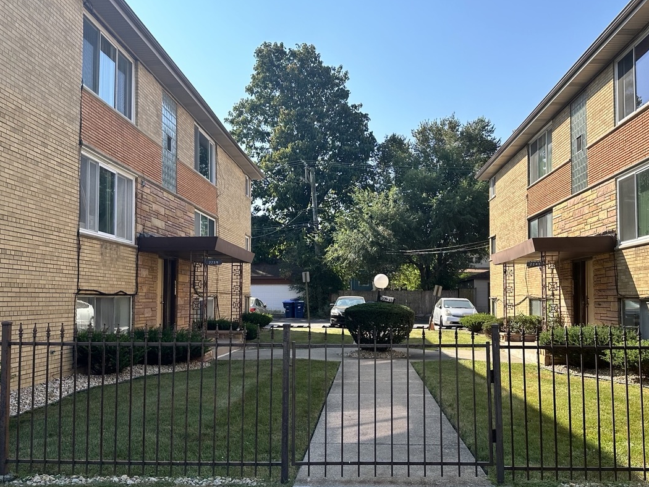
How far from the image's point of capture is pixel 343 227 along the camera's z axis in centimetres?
3680

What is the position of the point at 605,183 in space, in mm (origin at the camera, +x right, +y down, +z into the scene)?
(6685, -1428, 12655)

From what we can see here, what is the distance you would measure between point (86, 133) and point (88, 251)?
2269 mm

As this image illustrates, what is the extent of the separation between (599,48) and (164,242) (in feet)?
34.8

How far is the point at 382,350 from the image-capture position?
13619 millimetres

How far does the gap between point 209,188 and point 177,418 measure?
12292 millimetres

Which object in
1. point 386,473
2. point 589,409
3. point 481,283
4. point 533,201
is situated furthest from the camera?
point 481,283

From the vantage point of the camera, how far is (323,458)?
5.28 m

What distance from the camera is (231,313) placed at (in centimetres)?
1645

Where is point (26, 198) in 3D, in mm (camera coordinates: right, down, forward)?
(-4694, -708, 8749)

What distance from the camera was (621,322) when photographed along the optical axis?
468 inches

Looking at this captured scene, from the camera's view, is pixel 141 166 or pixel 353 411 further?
pixel 141 166

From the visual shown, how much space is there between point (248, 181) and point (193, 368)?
1476 cm

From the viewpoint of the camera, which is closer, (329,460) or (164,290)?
(329,460)

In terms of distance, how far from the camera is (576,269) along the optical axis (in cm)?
1491

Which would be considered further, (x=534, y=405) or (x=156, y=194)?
(x=156, y=194)

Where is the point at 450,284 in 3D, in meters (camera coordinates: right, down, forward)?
(8.29, 2.72, 35.10)

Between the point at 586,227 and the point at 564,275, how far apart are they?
218 centimetres

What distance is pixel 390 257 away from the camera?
1360 inches

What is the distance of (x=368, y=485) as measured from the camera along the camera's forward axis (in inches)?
180

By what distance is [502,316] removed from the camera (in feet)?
69.4

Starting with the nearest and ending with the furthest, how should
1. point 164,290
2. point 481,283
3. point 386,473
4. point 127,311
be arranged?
point 386,473 → point 127,311 → point 164,290 → point 481,283

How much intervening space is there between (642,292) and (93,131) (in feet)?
37.6
